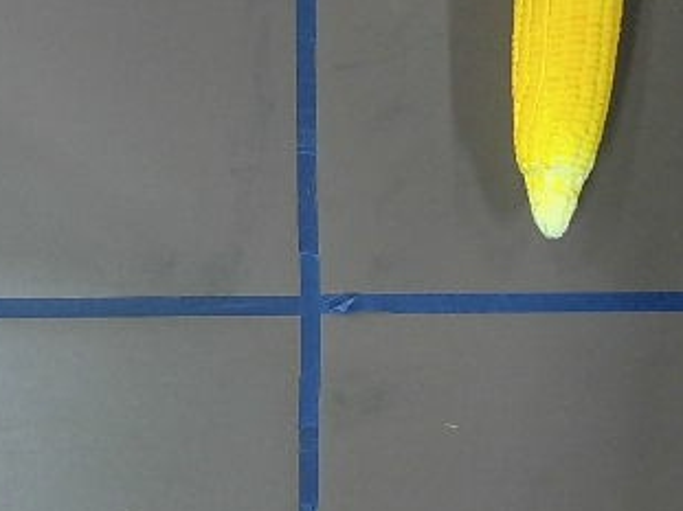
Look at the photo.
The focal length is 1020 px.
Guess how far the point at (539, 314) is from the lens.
roughly 525 millimeters
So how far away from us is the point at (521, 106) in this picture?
roughly 481 millimeters
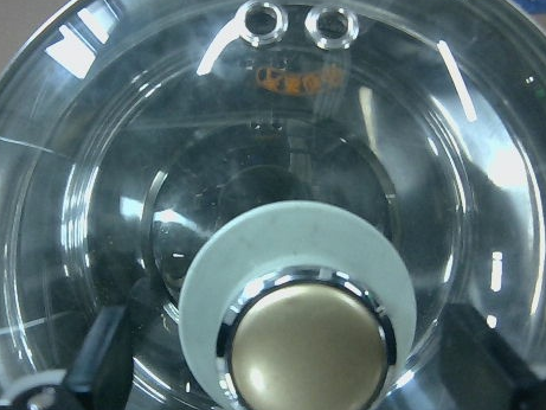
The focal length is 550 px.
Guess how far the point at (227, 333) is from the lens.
roughly 137 millimeters
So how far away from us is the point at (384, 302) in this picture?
roughly 149 millimeters
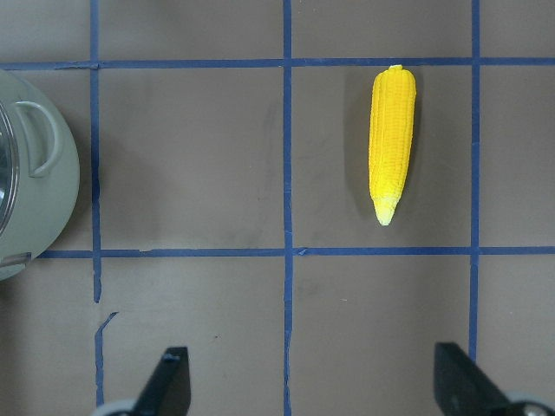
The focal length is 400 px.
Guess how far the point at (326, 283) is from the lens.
roughly 517 millimeters
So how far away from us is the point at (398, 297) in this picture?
roughly 518 millimeters
